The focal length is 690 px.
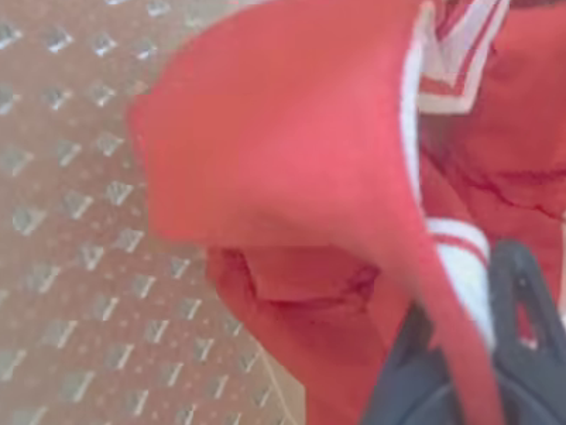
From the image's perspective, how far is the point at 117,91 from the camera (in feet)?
0.65

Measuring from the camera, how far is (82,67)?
0.19 metres

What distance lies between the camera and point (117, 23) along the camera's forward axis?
0.610ft

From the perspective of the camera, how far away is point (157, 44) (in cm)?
20.0
